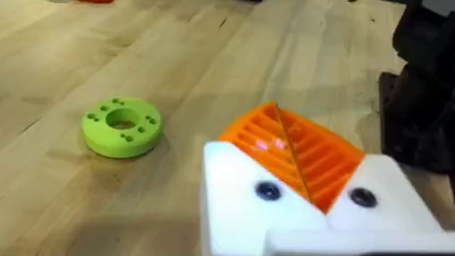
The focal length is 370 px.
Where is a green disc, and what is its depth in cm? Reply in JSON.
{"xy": [124, 119], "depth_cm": 42.8}
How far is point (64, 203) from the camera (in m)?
0.336
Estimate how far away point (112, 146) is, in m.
0.375
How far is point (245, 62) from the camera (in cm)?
57.7
